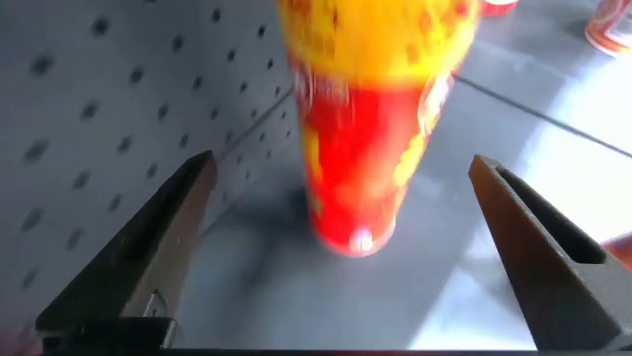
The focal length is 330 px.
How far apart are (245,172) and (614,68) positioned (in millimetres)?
379

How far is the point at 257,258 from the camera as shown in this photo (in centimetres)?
23.6

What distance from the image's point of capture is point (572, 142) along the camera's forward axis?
11.13 inches

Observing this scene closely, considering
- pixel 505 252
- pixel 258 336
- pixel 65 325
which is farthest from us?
pixel 258 336

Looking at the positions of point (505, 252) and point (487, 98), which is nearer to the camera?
point (505, 252)

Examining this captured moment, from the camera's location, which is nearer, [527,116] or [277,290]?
[277,290]

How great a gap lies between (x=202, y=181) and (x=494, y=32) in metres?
0.39

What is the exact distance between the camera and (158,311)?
0.08 meters

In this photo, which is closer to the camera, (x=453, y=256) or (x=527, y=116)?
(x=453, y=256)

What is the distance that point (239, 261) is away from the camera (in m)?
0.23

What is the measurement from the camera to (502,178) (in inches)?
4.12

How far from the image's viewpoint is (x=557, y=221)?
0.290 ft

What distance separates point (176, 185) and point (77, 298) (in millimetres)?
41

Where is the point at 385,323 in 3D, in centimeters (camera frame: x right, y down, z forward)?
(4.6, 9.7, 21.4)

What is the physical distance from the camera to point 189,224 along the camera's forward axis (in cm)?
9.9

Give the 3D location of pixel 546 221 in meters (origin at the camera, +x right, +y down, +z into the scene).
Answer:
(0.065, 0.012, 0.090)

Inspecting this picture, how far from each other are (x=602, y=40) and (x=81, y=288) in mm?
469

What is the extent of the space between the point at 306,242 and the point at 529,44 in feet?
1.07

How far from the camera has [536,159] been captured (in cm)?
27.6

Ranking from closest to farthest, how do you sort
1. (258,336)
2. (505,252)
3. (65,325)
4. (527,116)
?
(65,325) < (505,252) < (258,336) < (527,116)

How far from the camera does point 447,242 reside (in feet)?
0.79

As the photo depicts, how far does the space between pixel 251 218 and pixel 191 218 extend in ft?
0.49

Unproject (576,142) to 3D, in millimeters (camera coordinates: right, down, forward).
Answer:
(229, -31, 283)
